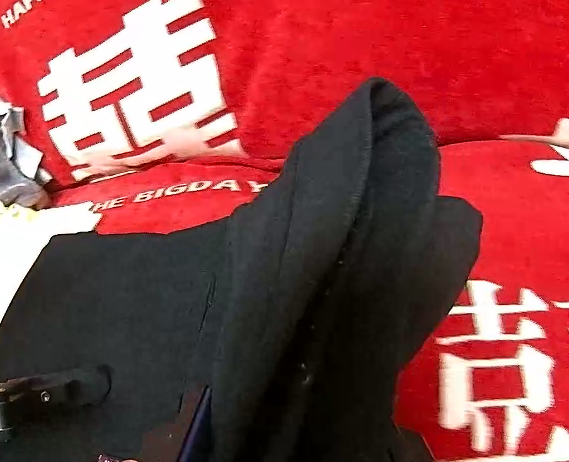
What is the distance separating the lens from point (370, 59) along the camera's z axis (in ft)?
1.34

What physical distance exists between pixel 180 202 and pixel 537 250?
1.413 feet

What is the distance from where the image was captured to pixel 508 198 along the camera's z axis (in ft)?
1.15

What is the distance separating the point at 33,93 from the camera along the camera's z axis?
0.58m

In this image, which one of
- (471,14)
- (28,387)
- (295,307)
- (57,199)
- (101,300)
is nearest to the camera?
(295,307)

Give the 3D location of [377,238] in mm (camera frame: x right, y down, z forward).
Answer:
(27, 2, 110)

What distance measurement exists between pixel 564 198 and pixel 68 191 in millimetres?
801

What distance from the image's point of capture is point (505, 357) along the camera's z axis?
0.22 metres

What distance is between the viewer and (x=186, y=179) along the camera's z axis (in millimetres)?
572

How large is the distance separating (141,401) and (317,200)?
0.12 meters

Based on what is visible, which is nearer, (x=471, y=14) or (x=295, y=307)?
(x=295, y=307)

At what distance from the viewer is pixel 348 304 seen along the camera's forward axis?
0.10 metres

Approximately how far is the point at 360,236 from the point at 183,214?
0.41m

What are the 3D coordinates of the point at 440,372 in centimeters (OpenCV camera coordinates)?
(10.2, 8.9, 22.6)

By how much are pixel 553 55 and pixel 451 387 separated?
37.2 centimetres

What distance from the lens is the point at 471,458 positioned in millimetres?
177

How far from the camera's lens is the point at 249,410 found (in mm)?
91

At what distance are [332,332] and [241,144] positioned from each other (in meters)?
0.49

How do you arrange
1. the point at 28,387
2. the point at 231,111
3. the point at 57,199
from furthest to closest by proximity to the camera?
the point at 57,199
the point at 231,111
the point at 28,387

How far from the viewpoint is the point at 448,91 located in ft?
1.30

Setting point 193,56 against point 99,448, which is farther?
point 193,56

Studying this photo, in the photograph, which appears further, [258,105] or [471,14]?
[258,105]

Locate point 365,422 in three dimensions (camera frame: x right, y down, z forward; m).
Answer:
(0.020, 0.046, 0.085)
